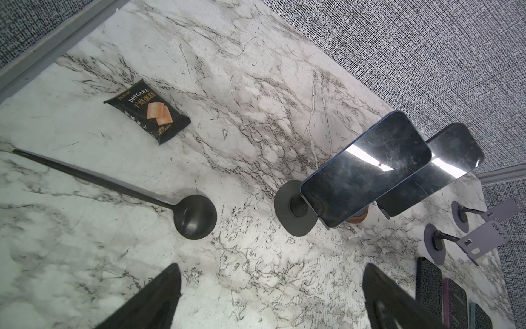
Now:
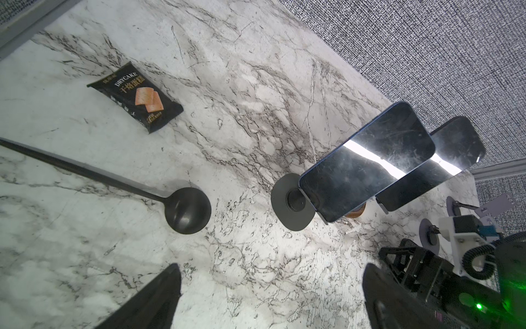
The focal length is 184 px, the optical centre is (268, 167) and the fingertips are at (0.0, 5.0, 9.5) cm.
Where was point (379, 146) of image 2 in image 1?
[377, 153]
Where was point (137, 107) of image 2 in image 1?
[148, 121]
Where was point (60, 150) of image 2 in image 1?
[79, 162]
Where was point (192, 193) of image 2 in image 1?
[198, 200]
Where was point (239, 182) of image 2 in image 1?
[243, 189]
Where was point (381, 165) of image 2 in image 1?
[379, 172]
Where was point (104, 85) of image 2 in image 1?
[119, 101]
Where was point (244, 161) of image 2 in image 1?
[248, 169]
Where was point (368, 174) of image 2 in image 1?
[367, 180]
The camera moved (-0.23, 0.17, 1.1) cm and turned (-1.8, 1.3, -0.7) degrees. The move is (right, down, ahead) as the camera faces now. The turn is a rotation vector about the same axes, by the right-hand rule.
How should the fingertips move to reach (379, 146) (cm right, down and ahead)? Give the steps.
Match in image 1: (377, 153)
Lens distortion: small
Corrected for the turn = (377, 153) rotated by (1.8, -1.3, 0.7) degrees = (372, 149)
Disparity in x = 372 − 379 = -7 px, too small to triangulate
Depth by eye ≈ 20.3 cm
Right of the camera = (x − centre x) × depth / focal length = (379 − 268) × 20.3 / 184 = 12.2 cm
Down from the camera = (y − centre y) × depth / focal length = (146 − 167) × 20.3 / 184 = -2.3 cm
Offset = (right, down, depth) − fingertips = (12.2, -2.3, 20.3) − (0.0, 5.0, 9.5) = (12.2, -7.3, 10.8) cm
Is that point where the fingertips would close? no
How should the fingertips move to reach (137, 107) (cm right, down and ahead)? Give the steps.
Match in image 1: (148, 121)
Lens distortion: small
Corrected for the turn = (148, 121) rotated by (1.8, -1.3, 0.7) degrees = (142, 113)
Disparity in y = 113 − 107 = 6 px, too small to triangulate
Depth by eye ≈ 20.4 cm
Right of the camera ≈ -14.6 cm
Down from the camera ≈ -6.2 cm
Offset = (right, down, depth) − fingertips = (-14.6, -6.2, 20.4) − (0.0, 5.0, 9.5) = (-14.6, -11.2, 10.9) cm
Is that point where the fingertips would close? no
